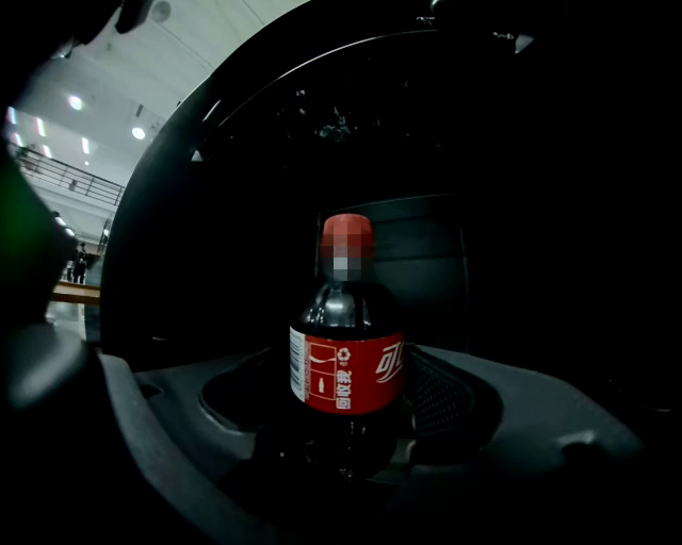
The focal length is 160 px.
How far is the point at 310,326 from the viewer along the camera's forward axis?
0.232 feet

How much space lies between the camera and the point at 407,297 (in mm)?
264

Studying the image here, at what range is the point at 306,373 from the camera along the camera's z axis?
2.67 inches

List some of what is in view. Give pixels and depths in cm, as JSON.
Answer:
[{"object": "cola bottle", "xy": [346, 374], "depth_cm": 6.3}]

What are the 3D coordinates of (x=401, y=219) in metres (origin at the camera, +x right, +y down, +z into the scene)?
(0.109, -0.091, 0.281)

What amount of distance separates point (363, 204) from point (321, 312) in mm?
287

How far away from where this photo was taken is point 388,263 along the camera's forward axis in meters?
0.283

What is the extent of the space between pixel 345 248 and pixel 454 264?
0.777ft

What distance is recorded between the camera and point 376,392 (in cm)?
6.4

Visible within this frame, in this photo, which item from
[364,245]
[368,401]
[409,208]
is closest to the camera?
[368,401]

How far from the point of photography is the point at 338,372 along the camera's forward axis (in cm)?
6.3

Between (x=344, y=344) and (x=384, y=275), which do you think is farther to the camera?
(x=384, y=275)

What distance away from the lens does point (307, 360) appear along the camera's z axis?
6.8 cm

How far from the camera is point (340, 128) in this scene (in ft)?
0.431

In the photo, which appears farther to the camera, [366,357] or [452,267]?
[452,267]

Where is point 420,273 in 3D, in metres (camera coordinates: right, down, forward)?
(0.134, 0.007, 0.258)

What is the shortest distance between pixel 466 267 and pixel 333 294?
25.3cm

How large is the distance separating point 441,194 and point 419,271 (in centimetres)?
15.3
